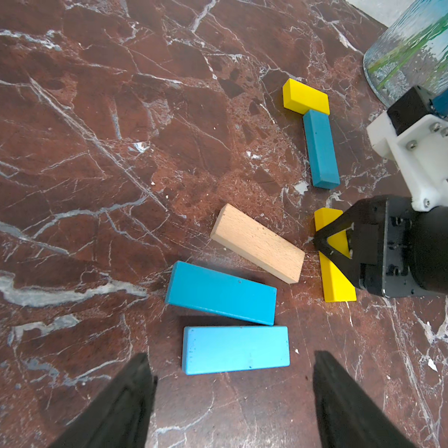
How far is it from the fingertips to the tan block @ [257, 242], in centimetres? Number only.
13.4
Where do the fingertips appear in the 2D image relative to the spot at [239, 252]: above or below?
below
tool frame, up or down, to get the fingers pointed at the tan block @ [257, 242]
down
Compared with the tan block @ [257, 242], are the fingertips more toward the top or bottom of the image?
bottom
